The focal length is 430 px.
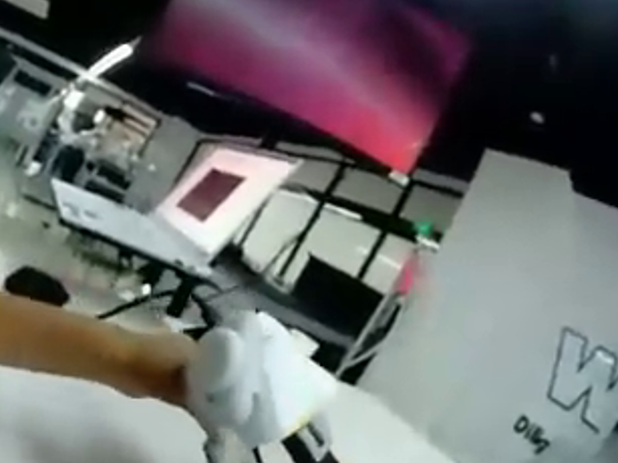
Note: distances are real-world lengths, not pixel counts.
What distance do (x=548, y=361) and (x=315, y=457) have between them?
8.233ft

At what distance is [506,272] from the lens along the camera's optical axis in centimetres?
263.4

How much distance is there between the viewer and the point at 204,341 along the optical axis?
21.3cm

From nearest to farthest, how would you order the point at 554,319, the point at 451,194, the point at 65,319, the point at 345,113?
1. the point at 65,319
2. the point at 345,113
3. the point at 554,319
4. the point at 451,194

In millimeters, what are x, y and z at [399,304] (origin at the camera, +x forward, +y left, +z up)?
(2987, -658, -500)

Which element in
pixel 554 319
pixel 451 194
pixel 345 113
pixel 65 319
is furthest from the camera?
pixel 451 194

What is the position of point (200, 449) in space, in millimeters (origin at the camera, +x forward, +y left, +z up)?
(373, 103, -216)

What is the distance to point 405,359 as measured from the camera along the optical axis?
9.129 ft

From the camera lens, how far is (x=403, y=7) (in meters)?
0.75

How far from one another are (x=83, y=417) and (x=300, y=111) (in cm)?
60.0

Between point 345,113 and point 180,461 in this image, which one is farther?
point 345,113

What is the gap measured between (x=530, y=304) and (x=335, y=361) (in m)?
1.44

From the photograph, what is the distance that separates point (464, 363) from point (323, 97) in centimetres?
230.9

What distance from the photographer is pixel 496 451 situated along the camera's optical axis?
2.18 metres

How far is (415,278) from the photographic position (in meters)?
3.00

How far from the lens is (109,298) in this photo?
0.69 metres

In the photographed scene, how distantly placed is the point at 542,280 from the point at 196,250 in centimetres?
247.2

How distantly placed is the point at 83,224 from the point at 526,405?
2.56 m

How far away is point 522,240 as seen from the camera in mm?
2658

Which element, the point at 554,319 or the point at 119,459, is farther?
the point at 554,319

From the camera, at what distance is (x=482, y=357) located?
2498 millimetres

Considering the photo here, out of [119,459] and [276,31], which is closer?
[119,459]

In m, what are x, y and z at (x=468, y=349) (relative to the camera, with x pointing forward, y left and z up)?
(2.571, -1.060, -0.702)
